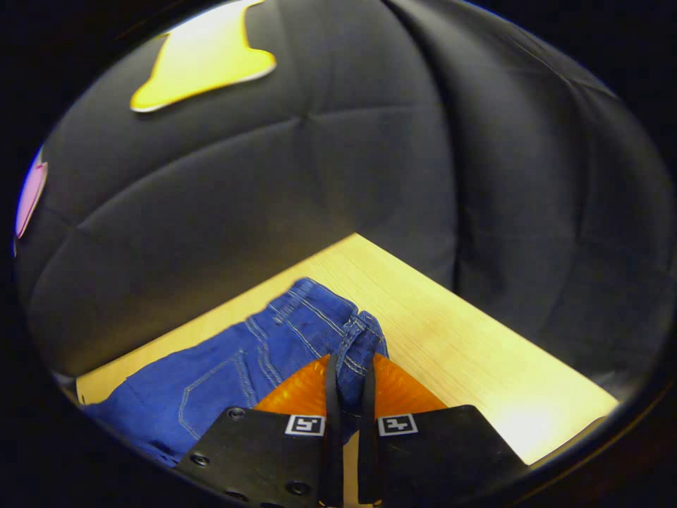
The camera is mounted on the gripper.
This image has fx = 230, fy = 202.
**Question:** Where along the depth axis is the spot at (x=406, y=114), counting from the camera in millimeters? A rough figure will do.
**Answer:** 232mm

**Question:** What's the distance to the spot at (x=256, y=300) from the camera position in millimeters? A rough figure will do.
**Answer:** 275mm

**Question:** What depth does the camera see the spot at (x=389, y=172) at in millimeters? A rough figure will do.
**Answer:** 277mm

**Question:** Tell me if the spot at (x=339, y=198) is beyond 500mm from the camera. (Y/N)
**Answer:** N

